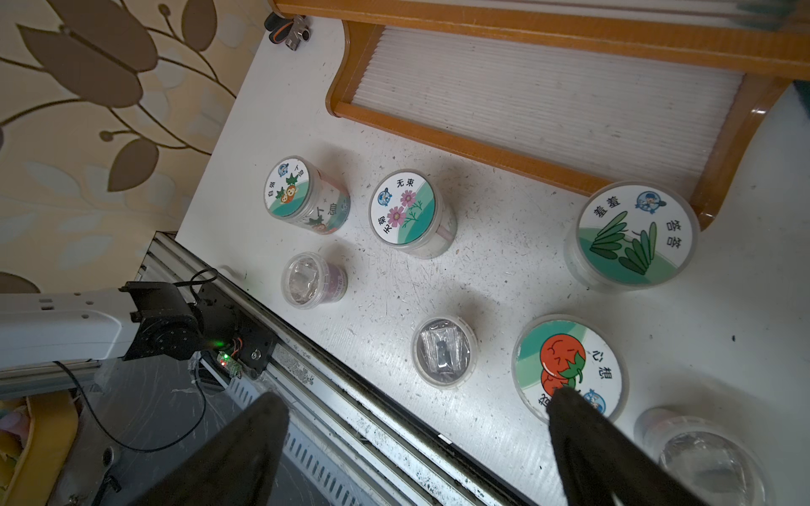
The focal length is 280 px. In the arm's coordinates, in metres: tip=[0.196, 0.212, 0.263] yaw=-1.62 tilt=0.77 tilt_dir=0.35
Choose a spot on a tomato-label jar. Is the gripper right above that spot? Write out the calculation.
Tomato-label jar: pixel (569, 363)
Spot straight below the gripper: (492, 347)
Error right in the picture ≈ 0.067 m
Error up in the picture ≈ -0.004 m
Picture right, in the arm's axes = (cos(yaw), sin(yaw)) = (cos(-1.62), sin(-1.62)) = (-0.049, -0.999)
Picture up, in the arm's axes = (-sin(yaw), cos(yaw)) = (0.999, -0.049)
Move = error right * picture right + error up * picture up = 0.067 * (-0.049, -0.999) + (-0.004) * (0.999, -0.049) = (-0.007, -0.067) m
New position = tip + move = (0.196, 0.212) + (-0.007, -0.067) = (0.189, 0.145) m
Distance to move = sqrt((-0.007)^2 + (-0.067)^2) = 0.067 m
Lined up (within 0.02 m)? 0.067 >= 0.02, so no
